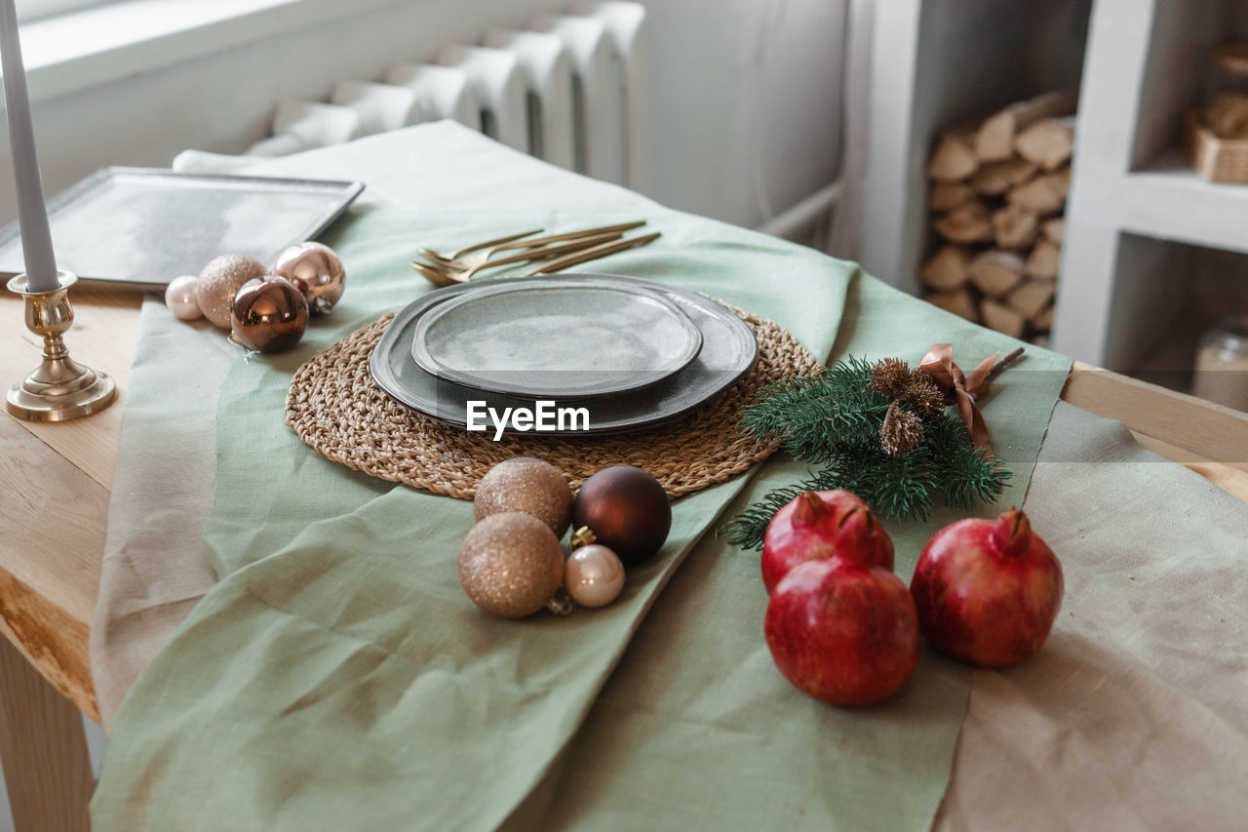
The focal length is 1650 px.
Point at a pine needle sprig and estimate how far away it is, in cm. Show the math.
Location: (858, 449)
Edge pixels: (743, 428), (1002, 463)
Size in the image = sqrt((1002 - 743)**2 + (463 - 428)**2) = 261 px
Real size ~ 16.6 cm
Depth = focal length * real size / size in the image = 1650 * 16.6 / 261 = 104.9 cm
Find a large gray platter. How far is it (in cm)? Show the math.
Location: (608, 409)
Edge pixels: (372, 375), (754, 360)
Size in the image = sqrt((754 - 372)**2 + (375 - 360)**2) = 382 px
Real size ~ 26.1 cm
Depth = focal length * real size / size in the image = 1650 * 26.1 / 382 = 112.7 cm
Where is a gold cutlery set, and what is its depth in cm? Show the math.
Location: (529, 253)
Edge pixels: (412, 267), (659, 235)
Size in the image = sqrt((659 - 412)**2 + (267 - 235)**2) = 249 px
Real size ~ 20.8 cm
Depth = focal length * real size / size in the image = 1650 * 20.8 / 249 = 137.8 cm
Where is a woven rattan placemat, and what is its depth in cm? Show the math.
Location: (466, 457)
Edge pixels: (286, 419), (818, 372)
Size in the image = sqrt((818 - 286)**2 + (419 - 372)**2) = 534 px
Real size ~ 35.2 cm
Depth = focal length * real size / size in the image = 1650 * 35.2 / 534 = 108.8 cm
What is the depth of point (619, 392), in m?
1.081
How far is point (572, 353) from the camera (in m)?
1.164
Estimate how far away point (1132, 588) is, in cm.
96.1
